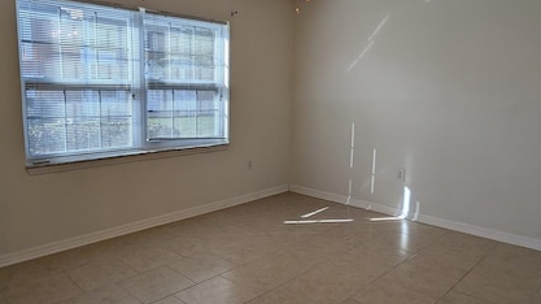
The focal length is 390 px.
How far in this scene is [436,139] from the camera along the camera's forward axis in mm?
3921

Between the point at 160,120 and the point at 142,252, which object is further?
the point at 160,120

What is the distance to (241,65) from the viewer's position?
14.1ft

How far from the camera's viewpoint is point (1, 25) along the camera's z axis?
2531mm

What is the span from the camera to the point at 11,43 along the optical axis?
259 cm

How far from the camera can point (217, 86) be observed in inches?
163

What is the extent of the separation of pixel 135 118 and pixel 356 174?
2493 mm

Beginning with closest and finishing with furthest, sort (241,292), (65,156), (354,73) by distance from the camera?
(241,292) → (65,156) → (354,73)

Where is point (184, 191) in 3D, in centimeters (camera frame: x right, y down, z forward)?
(-88, 40, 388)

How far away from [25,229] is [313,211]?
9.09 feet

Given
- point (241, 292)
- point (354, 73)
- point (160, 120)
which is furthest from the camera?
point (354, 73)

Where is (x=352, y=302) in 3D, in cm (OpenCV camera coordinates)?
(49, 92, 247)

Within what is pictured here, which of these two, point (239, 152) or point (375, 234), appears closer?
point (375, 234)

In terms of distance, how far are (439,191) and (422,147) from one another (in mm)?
453

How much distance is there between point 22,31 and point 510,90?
12.9 ft

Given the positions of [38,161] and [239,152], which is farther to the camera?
[239,152]

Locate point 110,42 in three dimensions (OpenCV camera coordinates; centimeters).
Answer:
(-136, -93, 317)

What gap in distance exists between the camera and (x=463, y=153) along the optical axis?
3.78m

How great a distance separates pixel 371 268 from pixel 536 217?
1582 mm

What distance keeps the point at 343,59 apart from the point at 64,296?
11.7ft

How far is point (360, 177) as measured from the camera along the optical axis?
4470 millimetres

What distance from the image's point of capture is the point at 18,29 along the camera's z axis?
2618mm

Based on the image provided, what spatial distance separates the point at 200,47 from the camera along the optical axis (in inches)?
154
